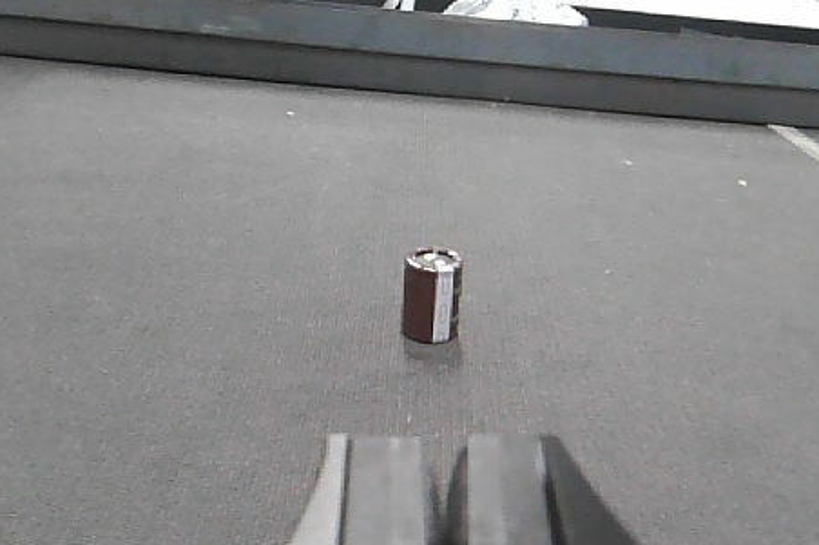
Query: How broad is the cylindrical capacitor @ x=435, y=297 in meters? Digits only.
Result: 0.03
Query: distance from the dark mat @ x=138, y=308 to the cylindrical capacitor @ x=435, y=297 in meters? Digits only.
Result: 0.16
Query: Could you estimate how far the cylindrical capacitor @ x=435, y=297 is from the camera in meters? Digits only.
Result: 0.45
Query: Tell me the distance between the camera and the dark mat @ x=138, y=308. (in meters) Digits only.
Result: 0.47
